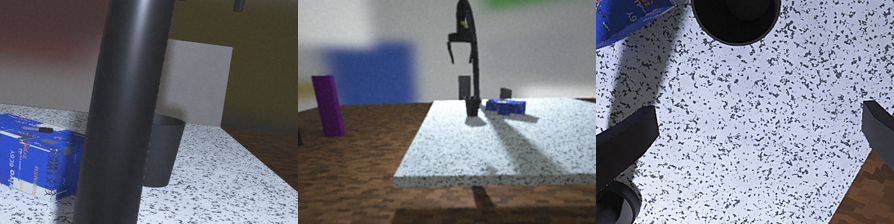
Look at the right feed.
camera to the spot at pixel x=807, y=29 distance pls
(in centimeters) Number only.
39
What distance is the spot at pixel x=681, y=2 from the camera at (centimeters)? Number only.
40
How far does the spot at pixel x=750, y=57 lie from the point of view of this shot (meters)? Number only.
0.41
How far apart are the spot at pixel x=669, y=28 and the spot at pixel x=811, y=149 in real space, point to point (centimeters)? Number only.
27
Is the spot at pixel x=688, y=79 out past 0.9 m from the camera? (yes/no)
No
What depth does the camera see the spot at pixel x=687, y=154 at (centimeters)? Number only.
49
